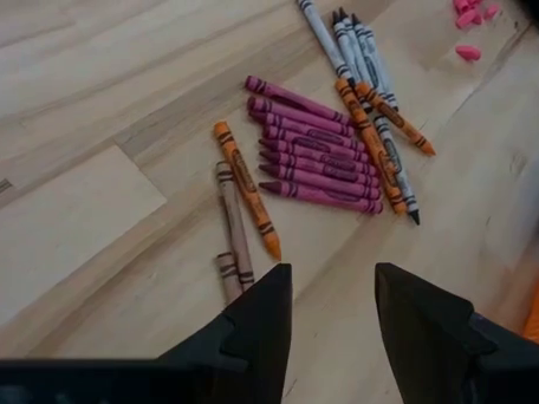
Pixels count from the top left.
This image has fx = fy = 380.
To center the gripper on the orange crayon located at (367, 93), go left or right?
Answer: Right.
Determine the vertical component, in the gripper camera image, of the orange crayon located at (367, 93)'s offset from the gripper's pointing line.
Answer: 1.7 inches up.
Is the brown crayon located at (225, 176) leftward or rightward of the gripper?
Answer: Left.
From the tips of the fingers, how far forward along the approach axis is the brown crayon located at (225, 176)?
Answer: 5.0 inches.
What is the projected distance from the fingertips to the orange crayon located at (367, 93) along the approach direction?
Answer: 8.3 inches.
